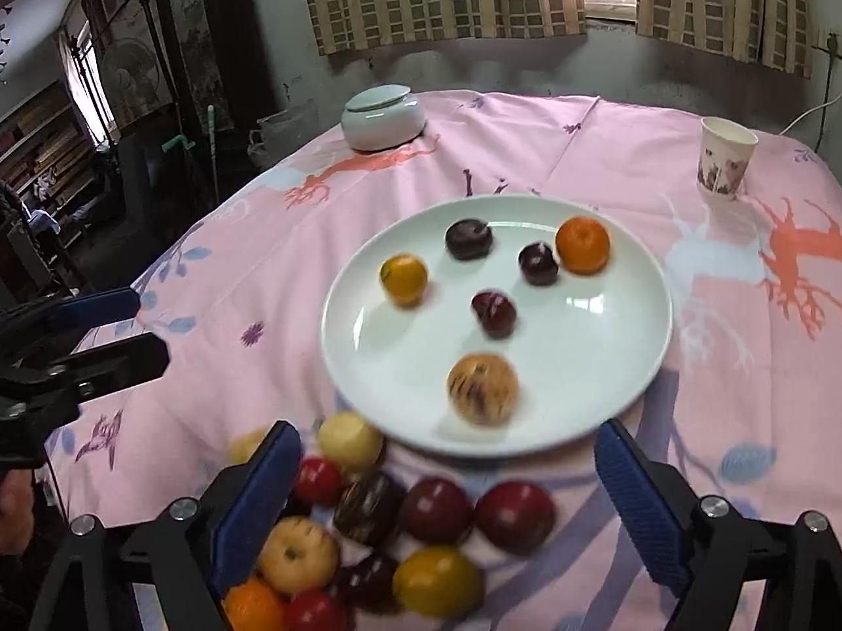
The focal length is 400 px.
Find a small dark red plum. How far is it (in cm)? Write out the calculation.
Position in the image: (494, 312)
Edges: (485, 291), (507, 337)
Apparent size = √((507 - 485)² + (337 - 291)²) = 51 px
True size ≈ 3.6 cm
Distance from the camera = focal length · true size / apparent size = 400 · 3.6 / 51 = 28.2 cm
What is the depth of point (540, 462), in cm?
22.2
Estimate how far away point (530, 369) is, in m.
0.266
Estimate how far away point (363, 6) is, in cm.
99.0
